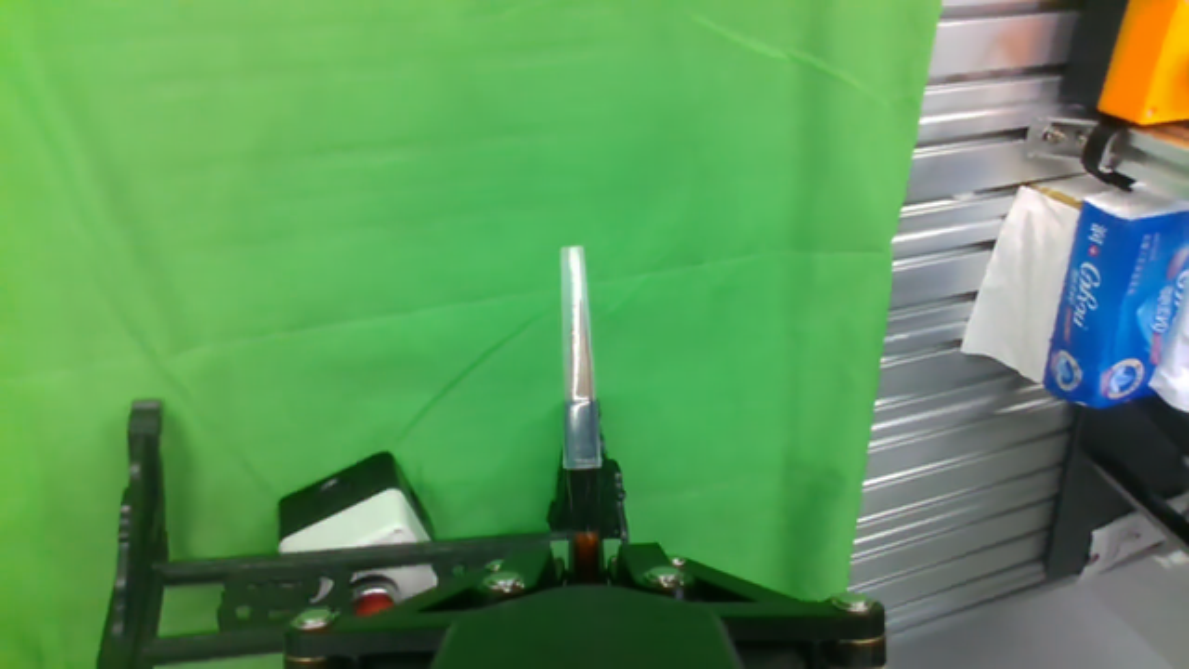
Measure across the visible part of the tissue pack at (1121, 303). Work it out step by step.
Real span ≈ 14.1 cm
Edge pixels: (1098, 406), (1147, 192)
Span in pixels = √((1147 − 1098)² + (406 − 192)²) = 220 px
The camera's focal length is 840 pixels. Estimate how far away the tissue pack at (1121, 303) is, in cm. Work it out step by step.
Distance from the camera = focal length × real span / span in pixels = 840 × 14.1 / 220 = 53.8 cm
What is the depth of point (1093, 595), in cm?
102.7
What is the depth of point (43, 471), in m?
0.432
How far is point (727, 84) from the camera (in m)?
0.459
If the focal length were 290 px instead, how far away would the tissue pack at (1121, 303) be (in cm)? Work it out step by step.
Distance from the camera = focal length × real span / span in pixels = 290 × 14.1 / 220 = 18.6 cm
